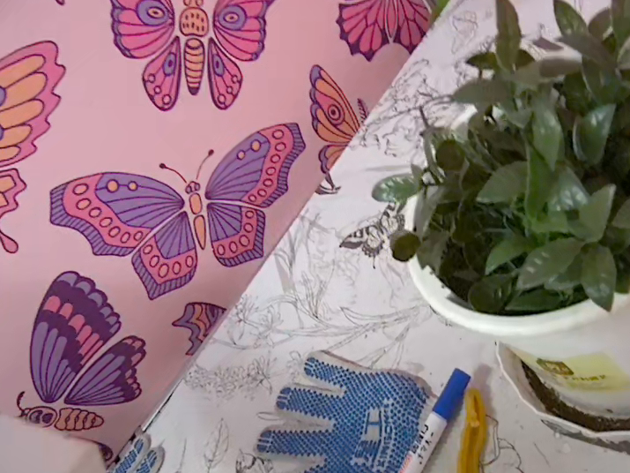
- How distant is the surface at (x=161, y=195) from the surface at (x=58, y=131) (inches)?
- about 4.7 inches
- does the camera sit more than 5 inches from the surface at (x=521, y=298)
- yes
- Taking depth into account, what's the distance between the surface at (x=486, y=278) and the surface at (x=218, y=217) (inches)?
- about 19.9 inches
- Work out how far the surface at (x=80, y=301) is from the camera's viewpoint. Answer in inches.
- about 27.0 inches
- I want the one farther from the camera, the surface at (x=218, y=217) or the surface at (x=58, y=131).
- the surface at (x=218, y=217)
- What's the distance from my viewpoint to the surface at (x=145, y=331) (inches)?
- about 28.8 inches
